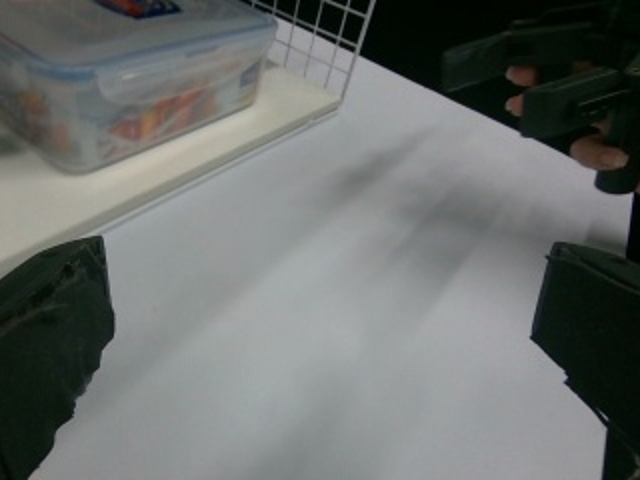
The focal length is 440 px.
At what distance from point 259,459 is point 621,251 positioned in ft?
1.159

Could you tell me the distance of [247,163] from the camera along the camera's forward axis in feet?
1.077

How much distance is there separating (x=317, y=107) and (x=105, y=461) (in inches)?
12.95

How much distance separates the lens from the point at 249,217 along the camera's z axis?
28.4cm

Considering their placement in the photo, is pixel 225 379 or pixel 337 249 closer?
pixel 225 379

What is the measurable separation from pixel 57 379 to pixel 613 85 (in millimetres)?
248

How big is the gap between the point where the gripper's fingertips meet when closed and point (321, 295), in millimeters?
140

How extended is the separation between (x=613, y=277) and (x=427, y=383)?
0.166m

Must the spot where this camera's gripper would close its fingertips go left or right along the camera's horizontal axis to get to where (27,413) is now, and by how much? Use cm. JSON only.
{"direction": "left", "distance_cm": 4.2}

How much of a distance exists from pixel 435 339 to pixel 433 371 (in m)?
0.023

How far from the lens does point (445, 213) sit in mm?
353

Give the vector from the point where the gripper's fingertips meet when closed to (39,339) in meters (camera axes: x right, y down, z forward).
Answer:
(-0.041, 0.007, -0.053)

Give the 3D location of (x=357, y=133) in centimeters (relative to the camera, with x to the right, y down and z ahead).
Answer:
(3.4, -10.0, 41.2)

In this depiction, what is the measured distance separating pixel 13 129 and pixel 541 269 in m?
0.374

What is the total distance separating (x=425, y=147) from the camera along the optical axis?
42.7cm

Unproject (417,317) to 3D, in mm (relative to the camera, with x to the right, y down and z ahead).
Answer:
(56, 45, 260)

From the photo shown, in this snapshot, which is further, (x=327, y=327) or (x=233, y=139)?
(x=233, y=139)

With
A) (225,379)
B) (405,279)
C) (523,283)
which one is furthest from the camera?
(523,283)

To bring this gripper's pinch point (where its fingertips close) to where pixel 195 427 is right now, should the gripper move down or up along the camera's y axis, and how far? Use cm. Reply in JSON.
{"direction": "down", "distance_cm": 7.1}

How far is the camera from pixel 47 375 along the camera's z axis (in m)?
0.063

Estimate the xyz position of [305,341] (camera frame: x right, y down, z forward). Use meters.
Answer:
(-0.008, 0.052, 0.225)

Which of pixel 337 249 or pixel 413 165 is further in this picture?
pixel 413 165

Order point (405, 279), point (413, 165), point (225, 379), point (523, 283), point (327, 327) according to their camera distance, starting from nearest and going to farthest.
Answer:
point (225, 379)
point (327, 327)
point (405, 279)
point (523, 283)
point (413, 165)

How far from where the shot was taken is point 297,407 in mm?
198

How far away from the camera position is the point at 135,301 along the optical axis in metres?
0.213

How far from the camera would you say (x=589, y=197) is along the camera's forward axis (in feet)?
1.452

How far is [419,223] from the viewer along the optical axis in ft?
1.088
